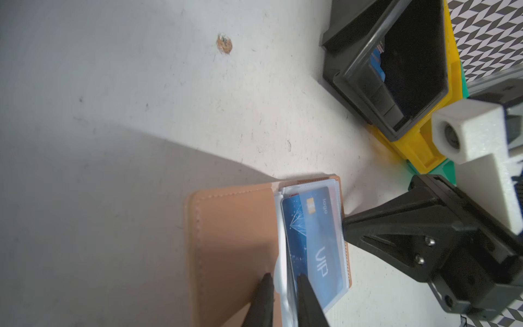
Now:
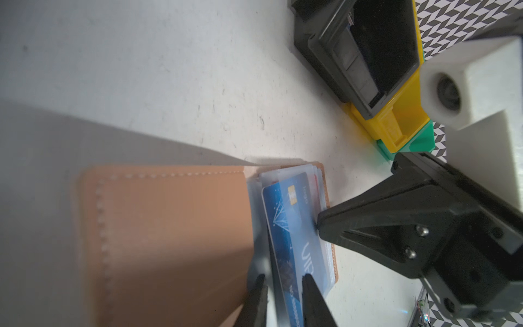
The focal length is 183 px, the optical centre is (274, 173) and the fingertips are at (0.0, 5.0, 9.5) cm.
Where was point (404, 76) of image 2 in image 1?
[431, 103]
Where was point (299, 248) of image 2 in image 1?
[314, 250]
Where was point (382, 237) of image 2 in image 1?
[396, 244]
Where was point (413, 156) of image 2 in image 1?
[427, 179]
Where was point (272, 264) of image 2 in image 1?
[287, 262]
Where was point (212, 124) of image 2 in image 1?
[250, 147]
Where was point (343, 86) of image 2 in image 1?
[367, 112]
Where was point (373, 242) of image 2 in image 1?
[388, 248]
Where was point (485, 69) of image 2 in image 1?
[477, 125]
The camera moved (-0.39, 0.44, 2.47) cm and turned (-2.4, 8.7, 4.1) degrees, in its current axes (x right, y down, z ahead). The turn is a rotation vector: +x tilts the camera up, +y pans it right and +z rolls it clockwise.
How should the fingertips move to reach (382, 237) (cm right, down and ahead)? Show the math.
Same point in image 1: (396, 244)
Lens distortion: small
Corrected for the turn = (396, 244) rotated by (2.4, -8.7, -4.1) degrees = (362, 223)
Disparity in x = 362 − 382 = -20 px
Pixels from centre = 362 − 274 = 88 px
Depth = (focal length × move right − pixels from centre × move ahead) / disparity = (183 × (-0.39) − 88 × 2.47) / (-20) = (-71.37 − 217.36) / (-20) = -288.73 / (-20) = 14.4 cm
Right of the camera ≈ 8.4 cm
Down from the camera ≈ 4.7 cm
Offset = (right, down, depth) − fingertips = (8.4, 4.7, 14.4) − (0.0, 5.0, 9.5) = (8.4, -0.3, 4.9) cm
Between the fingers? no
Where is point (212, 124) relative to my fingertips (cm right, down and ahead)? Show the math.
Same point in image 1: (250, 147)
Lens distortion: small
Corrected for the turn = (250, 147) rotated by (2.4, -8.7, -4.1) degrees = (218, 141)
Disparity in y = 141 − 124 = 17 px
Pixels from centre = 141 − 173 = -32 px
Depth = (focal length × move down − pixels from centre × move ahead) / disparity = (183 × 0.44 − (-32) × 2.47) / 17 = (80.52 − (-79.04)) / 17 = 159.56 / 17 = 9.4 cm
Right of the camera = (x − centre x) × depth / focal length = (212 − 274) × 9.4 / 183 = -3.2 cm
Down from the camera = (y − centre y) × depth / focal length = (124 − 173) × 9.4 / 183 = -2.5 cm
Offset = (right, down, depth) − fingertips = (-3.2, -2.5, 9.4) − (0.0, 5.0, 9.5) = (-3.2, -7.5, -0.1) cm
Between the fingers? no
